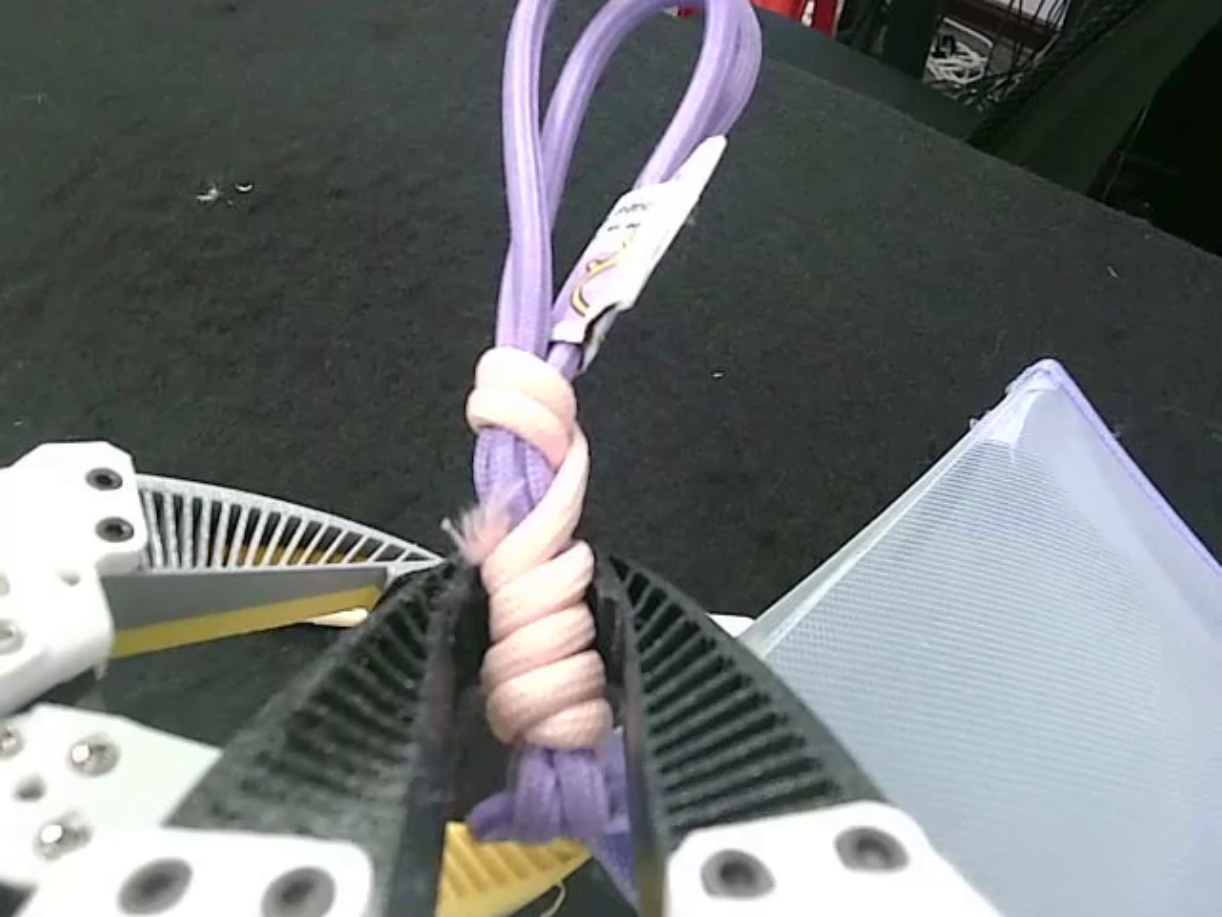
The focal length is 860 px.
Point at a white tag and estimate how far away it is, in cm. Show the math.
Pixel: (634, 237)
Edge pixels: (605, 222), (660, 256)
Span in pixels = sqrt((660 - 605)^2 + (256 - 222)^2) = 65 px
True span: about 1.0 cm
Distance from the camera = focal length * true span / span in pixels = 860 * 1.0 / 65 = 13.2 cm
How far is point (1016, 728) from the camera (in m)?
0.24
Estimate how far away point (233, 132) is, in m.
0.40
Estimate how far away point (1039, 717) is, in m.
0.24
